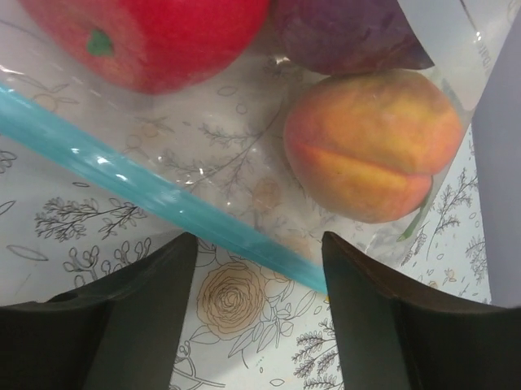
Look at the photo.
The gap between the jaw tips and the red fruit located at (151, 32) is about 3.7 inches.
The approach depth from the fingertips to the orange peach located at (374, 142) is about 0.6 inches.
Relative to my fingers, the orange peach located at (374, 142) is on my right.
